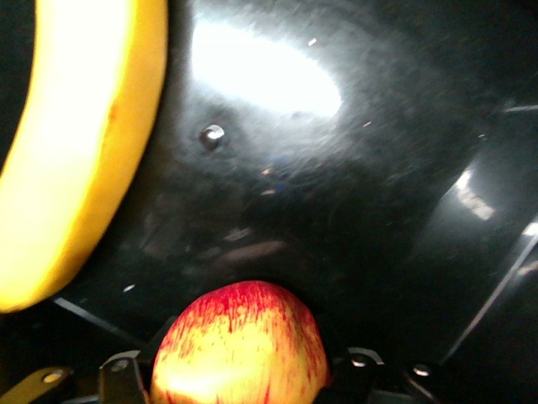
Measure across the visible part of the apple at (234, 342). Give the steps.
True size ≈ 5.8 cm
Endpoints: (162, 342), (321, 342)
Apparent size = 321 - 162 = 159 px
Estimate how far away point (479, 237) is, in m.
0.148
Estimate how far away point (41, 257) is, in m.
0.122
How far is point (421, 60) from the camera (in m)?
0.135
